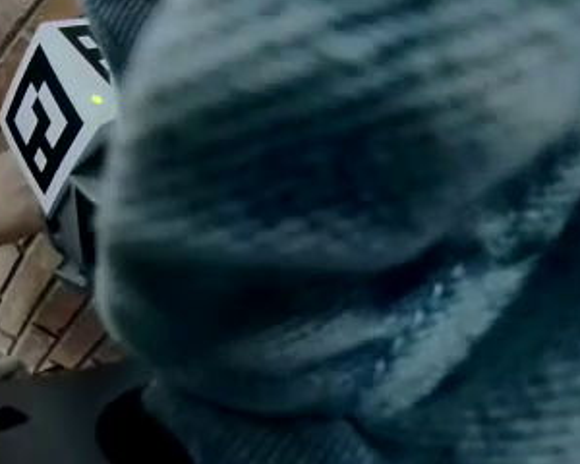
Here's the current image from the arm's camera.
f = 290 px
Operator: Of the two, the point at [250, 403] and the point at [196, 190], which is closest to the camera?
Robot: The point at [196, 190]
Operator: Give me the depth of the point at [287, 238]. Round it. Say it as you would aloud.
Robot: Six centimetres
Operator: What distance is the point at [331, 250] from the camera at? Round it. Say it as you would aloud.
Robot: Six centimetres
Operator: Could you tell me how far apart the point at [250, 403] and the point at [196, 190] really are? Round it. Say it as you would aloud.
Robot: Six centimetres
